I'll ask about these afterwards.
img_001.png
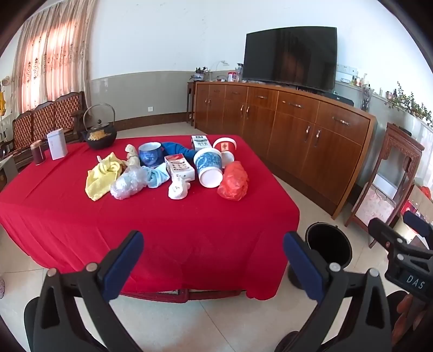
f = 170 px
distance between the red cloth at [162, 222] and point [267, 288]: 41.6 centimetres
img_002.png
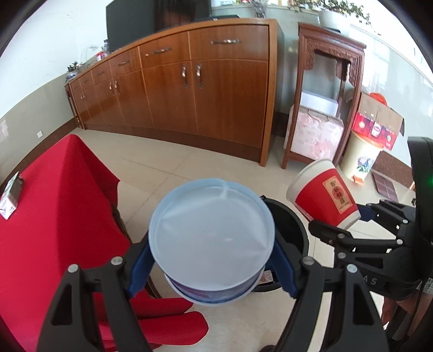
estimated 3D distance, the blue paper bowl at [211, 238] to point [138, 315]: 18.4 centimetres
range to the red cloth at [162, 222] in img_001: 29.5 centimetres
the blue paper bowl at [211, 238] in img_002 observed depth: 8.1 centimetres
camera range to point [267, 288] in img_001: 44.7 centimetres
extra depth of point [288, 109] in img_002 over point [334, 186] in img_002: 85.5 centimetres
